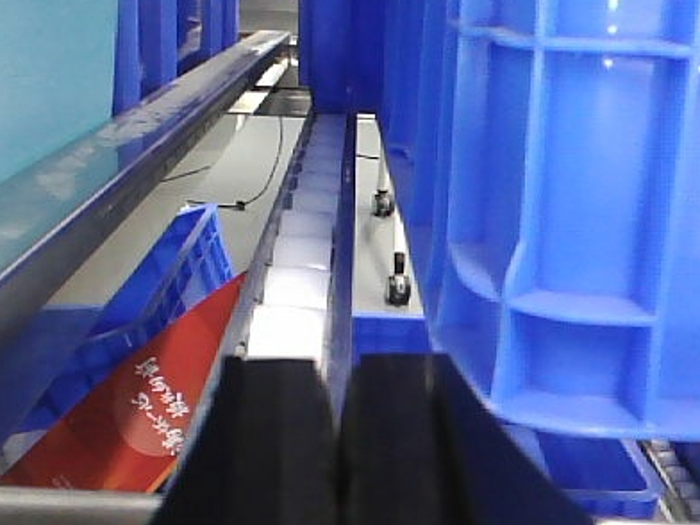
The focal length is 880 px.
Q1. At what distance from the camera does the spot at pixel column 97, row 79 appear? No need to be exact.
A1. 42 cm.

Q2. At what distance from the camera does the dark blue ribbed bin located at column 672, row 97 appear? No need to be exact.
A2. 19 cm.

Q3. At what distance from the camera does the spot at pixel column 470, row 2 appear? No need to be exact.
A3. 22 cm.

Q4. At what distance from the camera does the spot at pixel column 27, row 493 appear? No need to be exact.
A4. 17 cm.

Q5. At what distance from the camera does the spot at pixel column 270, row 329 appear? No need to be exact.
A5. 31 cm.

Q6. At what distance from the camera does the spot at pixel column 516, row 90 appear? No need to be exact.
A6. 20 cm.

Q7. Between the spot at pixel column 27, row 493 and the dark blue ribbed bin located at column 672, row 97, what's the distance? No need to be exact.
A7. 15 cm.

